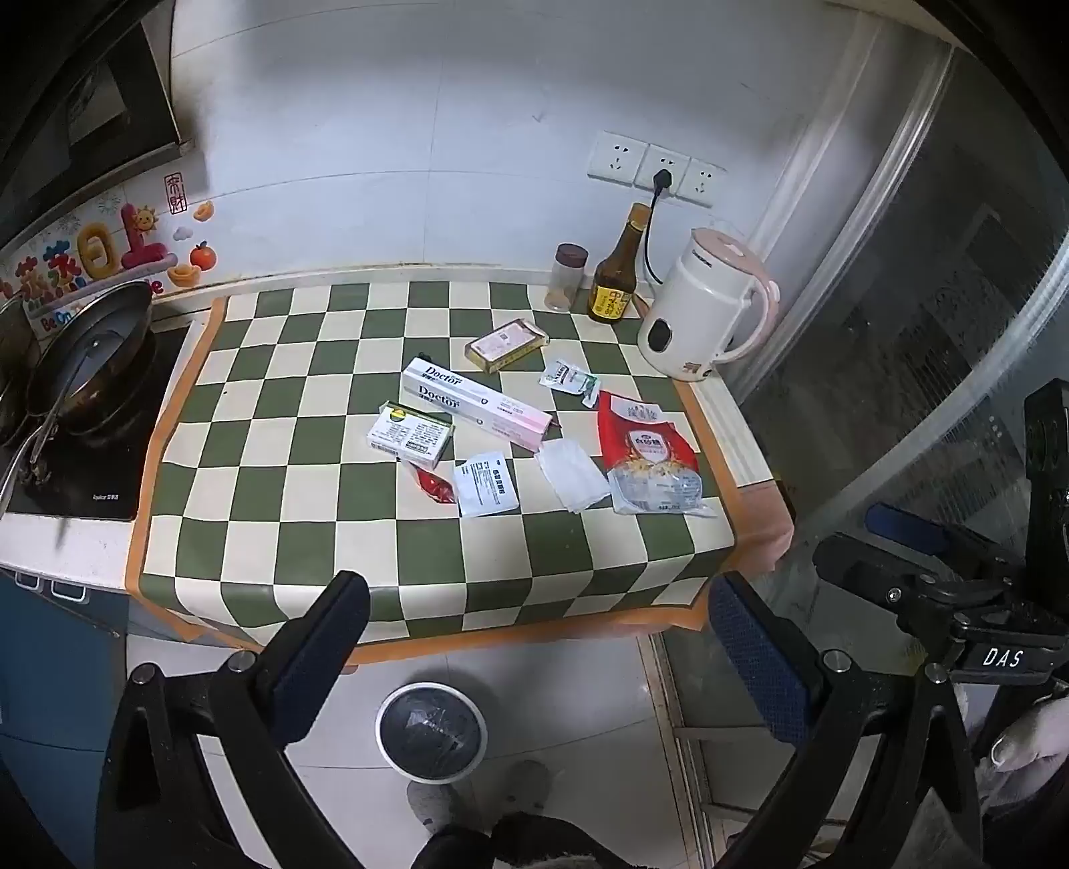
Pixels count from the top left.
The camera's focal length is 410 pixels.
- checking depth order, the long toothpaste box at [478, 402] or the small green-white packet nearer the camera?
Options: the long toothpaste box | the small green-white packet
- the long toothpaste box
- What's the camera depth reading for the white-pink kettle?
Options: 1684 millimetres | 2943 millimetres | 551 millimetres | 963 millimetres
- 551 millimetres
- When you look at this picture and think about how far things are from the camera, which would you say is nearer, the small green-white box at [409, 435] or the yellow-pink box at [506, 343]?
Options: the yellow-pink box | the small green-white box
- the small green-white box
- Set the gripper width for the white sachet at [486, 483]: how wide is it?
Options: 101 millimetres | 146 millimetres | 70 millimetres | 48 millimetres
- 70 millimetres
- Compare the depth of the white bin and the sauce bottle. Which is farther?
Options: the white bin | the sauce bottle
- the white bin
- Depth to the red sachet at [436, 486], please.
Options: 298 millimetres | 469 millimetres
- 469 millimetres
- Along the viewing direction, how far away is the spice jar?
Options: 1683 millimetres | 409 millimetres | 655 millimetres | 1050 millimetres
- 655 millimetres
